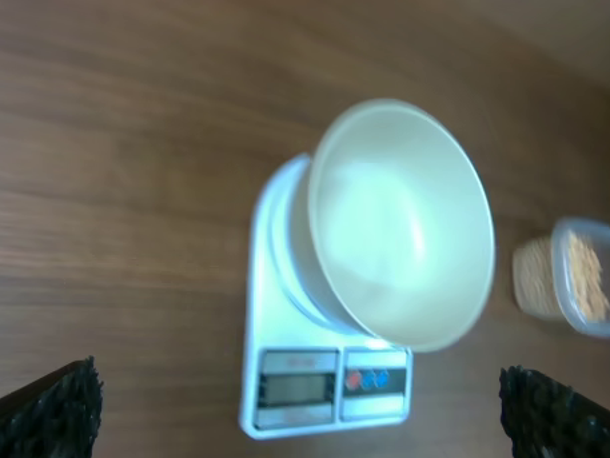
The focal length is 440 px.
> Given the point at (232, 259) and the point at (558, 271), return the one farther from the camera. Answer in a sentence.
I'd go with the point at (558, 271).
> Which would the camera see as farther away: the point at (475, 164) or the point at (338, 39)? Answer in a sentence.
That's the point at (475, 164).
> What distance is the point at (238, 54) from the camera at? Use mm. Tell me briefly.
About 367 millimeters.
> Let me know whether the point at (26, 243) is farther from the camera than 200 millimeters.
yes
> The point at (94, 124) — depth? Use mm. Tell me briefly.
Roughly 297 millimeters from the viewpoint.
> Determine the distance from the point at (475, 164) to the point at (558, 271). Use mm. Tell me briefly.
Looks like 150 millimeters.
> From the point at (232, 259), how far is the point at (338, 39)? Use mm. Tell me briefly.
Somewhere around 251 millimeters.
